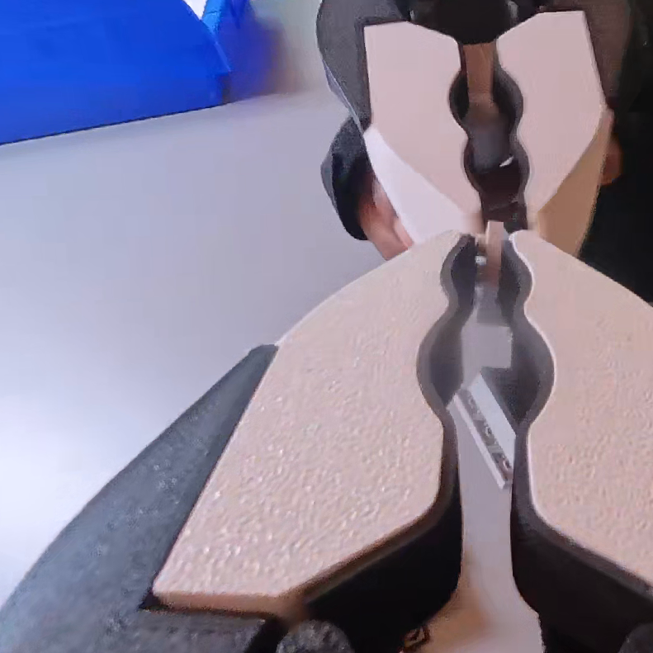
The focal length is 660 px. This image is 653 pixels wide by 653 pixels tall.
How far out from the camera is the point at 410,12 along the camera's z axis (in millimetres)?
197

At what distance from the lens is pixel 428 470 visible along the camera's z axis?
77 millimetres

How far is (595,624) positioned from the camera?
6.8 cm

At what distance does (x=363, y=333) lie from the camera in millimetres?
100

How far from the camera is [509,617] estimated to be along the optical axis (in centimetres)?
22.5

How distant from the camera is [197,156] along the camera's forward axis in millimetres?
457

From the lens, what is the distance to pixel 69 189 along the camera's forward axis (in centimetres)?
46.8
